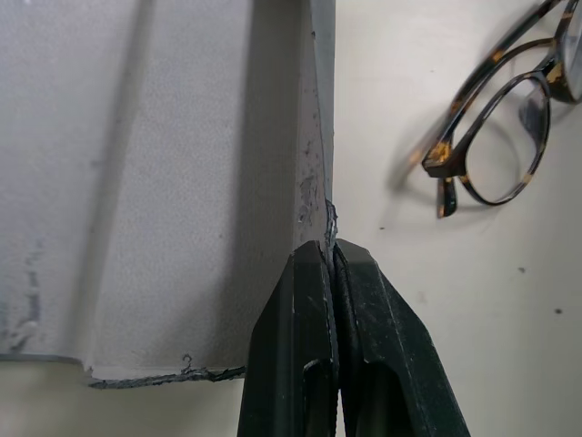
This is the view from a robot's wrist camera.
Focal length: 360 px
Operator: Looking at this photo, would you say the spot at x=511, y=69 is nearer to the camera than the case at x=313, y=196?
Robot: no
